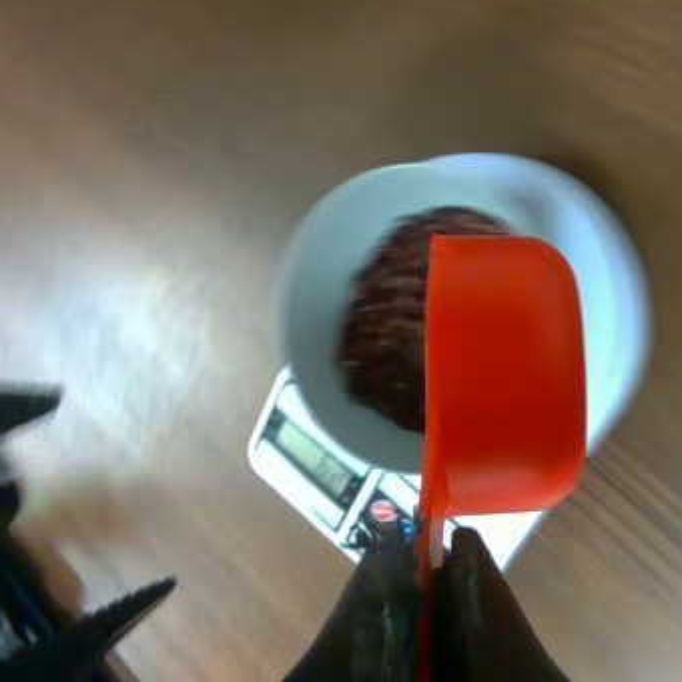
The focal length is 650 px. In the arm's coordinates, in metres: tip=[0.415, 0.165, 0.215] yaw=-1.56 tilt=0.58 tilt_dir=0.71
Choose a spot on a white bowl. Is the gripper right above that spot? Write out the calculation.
White bowl: at (394, 191)
Spot straight below the gripper: (625, 401)
Error right in the picture ≈ -0.087 m
Error up in the picture ≈ 0.088 m
Picture right, in the arm's axes = (cos(yaw), sin(yaw)) = (cos(-1.56), sin(-1.56)) = (0.011, -1.000)
Picture up, in the arm's axes = (-sin(yaw), cos(yaw)) = (1.000, 0.011)
Move = error right × picture right + error up × picture up = -0.087 × (0.011, -1.000) + 0.088 × (1.000, 0.011) = (0.087, 0.088) m
New position = tip + move = (0.415, 0.165) + (0.087, 0.088) = (0.502, 0.253) m
Length of the move = √(0.087² + 0.088²) = 0.124 m
Lined up (within 0.02 m)? 0.124 ≥ 0.02, so no
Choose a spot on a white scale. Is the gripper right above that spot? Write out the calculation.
White scale: at (327, 482)
Spot straight below the gripper: (625, 401)
Error right in the picture ≈ -0.155 m
Error up in the picture ≈ -0.052 m
Picture right, in the arm's axes = (cos(yaw), sin(yaw)) = (cos(-1.56), sin(-1.56)) = (0.011, -1.000)
Picture up, in the arm's axes = (-sin(yaw), cos(yaw)) = (1.000, 0.011)
Move = error right × picture right + error up × picture up = -0.155 × (0.011, -1.000) + (-0.052) × (1.000, 0.011) = (-0.054, 0.154) m
New position = tip + move = (0.415, 0.165) + (-0.054, 0.154) = (0.361, 0.319) m
Length of the move = √((-0.054)² + 0.154²) = 0.163 m
Lined up (within 0.02 m)? 0.163 ≥ 0.02, so no
